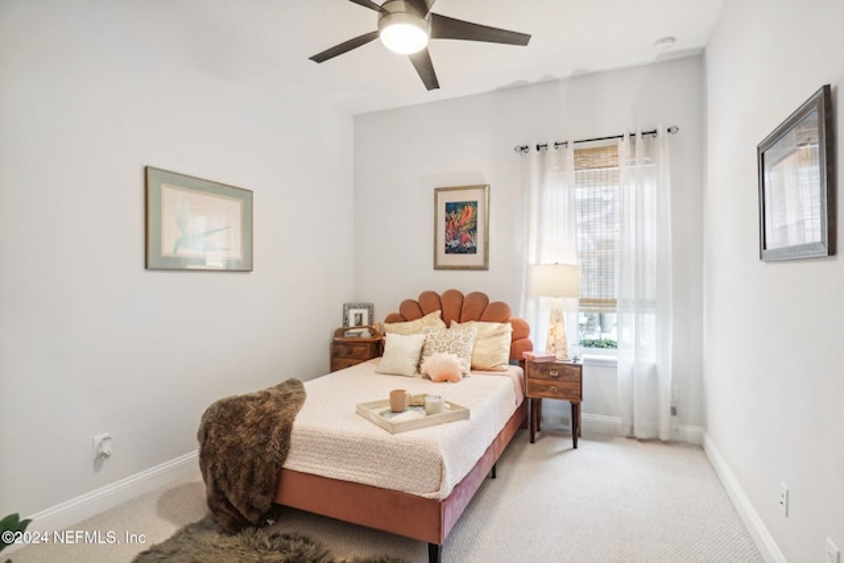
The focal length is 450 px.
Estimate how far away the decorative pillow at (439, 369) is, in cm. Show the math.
Opposite edges: (420, 367), (464, 367)
Actual span: about 31.6 cm
Span in the image = 464 - 420 = 44 px
Distance = focal length * actual span / span in the image = 450 * 31.6 / 44 = 323.2 cm
